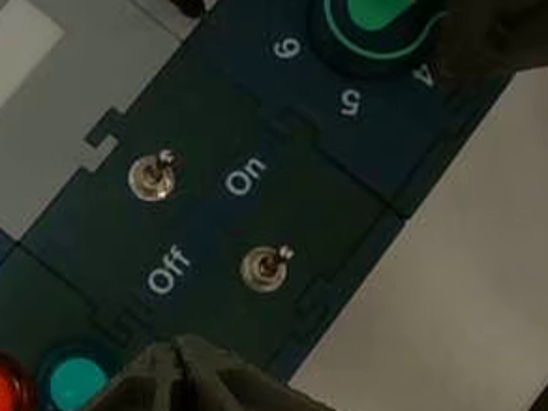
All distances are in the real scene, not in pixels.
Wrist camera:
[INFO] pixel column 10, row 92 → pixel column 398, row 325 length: 21.8 centimeters
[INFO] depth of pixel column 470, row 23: 28.7 centimeters
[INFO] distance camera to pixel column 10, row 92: 29.7 centimeters
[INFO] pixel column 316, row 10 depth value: 31.9 centimeters
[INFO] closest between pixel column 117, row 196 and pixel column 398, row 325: pixel column 117, row 196
